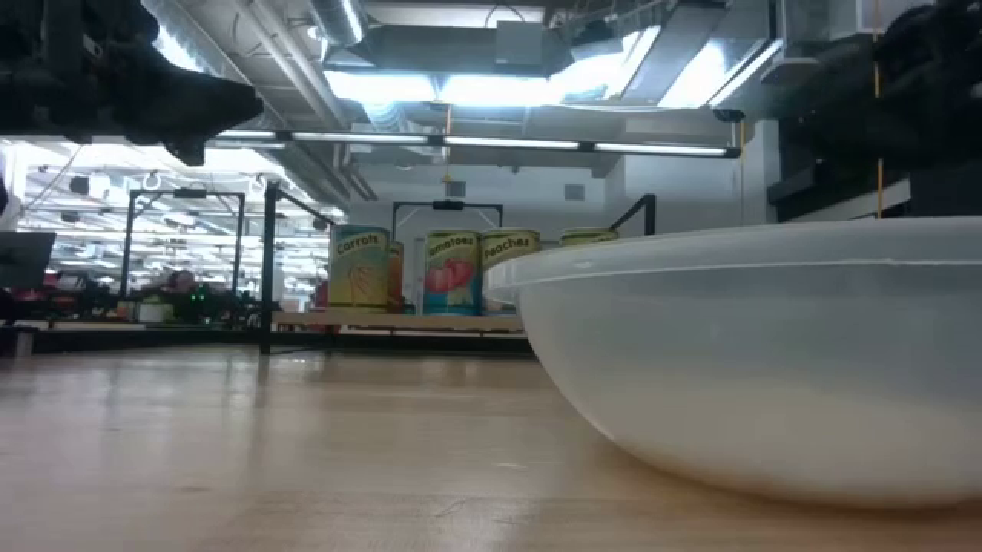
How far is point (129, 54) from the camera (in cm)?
35.1
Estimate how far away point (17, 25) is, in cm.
36.8
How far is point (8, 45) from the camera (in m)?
0.373
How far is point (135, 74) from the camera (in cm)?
34.9
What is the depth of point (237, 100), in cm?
38.6
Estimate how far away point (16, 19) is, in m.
0.367
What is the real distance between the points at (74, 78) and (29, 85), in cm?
9.6
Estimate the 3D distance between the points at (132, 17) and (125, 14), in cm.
0.9
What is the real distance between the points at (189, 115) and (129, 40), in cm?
8.8
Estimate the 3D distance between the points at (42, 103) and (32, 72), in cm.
2.1
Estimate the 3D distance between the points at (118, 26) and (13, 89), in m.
0.084
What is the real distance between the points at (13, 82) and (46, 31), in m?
0.093
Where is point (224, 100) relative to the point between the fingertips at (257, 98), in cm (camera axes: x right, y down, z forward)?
-1.5, 0.9, -2.1
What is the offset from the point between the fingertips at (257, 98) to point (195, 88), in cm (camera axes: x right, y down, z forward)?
-3.3, 0.2, -2.7
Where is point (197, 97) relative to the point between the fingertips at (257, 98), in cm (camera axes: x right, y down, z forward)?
-3.2, 0.9, -2.8
